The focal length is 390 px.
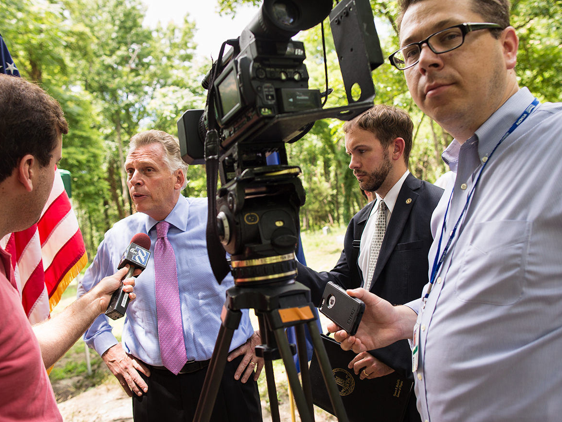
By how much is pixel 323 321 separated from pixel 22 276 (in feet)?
18.7

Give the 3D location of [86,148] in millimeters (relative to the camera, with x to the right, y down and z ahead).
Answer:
(-7586, -2417, 15229)

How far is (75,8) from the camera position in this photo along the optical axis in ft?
69.7

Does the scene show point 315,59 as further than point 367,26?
Yes

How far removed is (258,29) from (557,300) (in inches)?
47.7

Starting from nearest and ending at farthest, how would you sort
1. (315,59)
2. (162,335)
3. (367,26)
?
(367,26), (162,335), (315,59)

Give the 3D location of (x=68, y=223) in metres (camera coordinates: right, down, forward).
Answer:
(-2.05, 0.12, 3.74)

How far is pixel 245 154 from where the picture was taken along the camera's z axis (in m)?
1.41

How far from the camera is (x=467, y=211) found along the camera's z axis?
1452 millimetres

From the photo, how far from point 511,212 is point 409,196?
1232 millimetres

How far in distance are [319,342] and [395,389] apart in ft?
3.76

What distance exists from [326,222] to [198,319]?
25041mm

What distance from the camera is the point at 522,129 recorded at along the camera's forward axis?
138 cm

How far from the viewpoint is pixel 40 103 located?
4.74ft

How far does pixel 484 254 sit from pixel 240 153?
2.88 ft

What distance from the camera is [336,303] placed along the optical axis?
1.69m

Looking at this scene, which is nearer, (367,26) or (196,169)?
(367,26)

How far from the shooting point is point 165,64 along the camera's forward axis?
74.0 feet

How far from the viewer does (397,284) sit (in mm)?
2290

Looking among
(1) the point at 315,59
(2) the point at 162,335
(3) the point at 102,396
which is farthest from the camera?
(1) the point at 315,59

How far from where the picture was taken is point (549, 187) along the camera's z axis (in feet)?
3.91

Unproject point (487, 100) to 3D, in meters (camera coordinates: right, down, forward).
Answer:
(0.76, -0.41, 1.49)

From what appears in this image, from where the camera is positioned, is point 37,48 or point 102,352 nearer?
point 102,352
